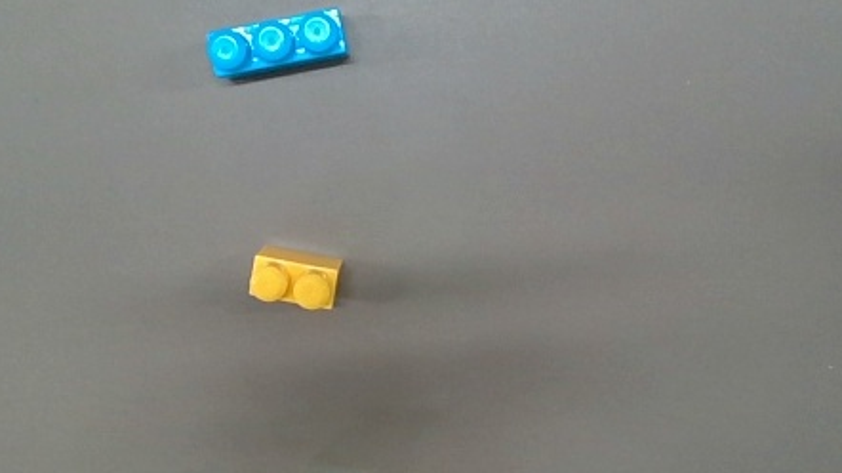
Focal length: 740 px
[request] Check the length of the yellow block near column 301, row 277.
A) 3.6 inches
B) 2.5 inches
[reply] B) 2.5 inches
[request] How much jaw opening does the yellow block near column 301, row 277 require?
A) 2.2 inches
B) 1.5 inches
C) 3.2 inches
[reply] B) 1.5 inches
[request] Before I do anything, I need to know how wide the blue brick near column 260, row 48 is.
A) 2.7 inches
B) 0.3 inches
C) 1.3 inches
D) 0.6 inches
[reply] C) 1.3 inches
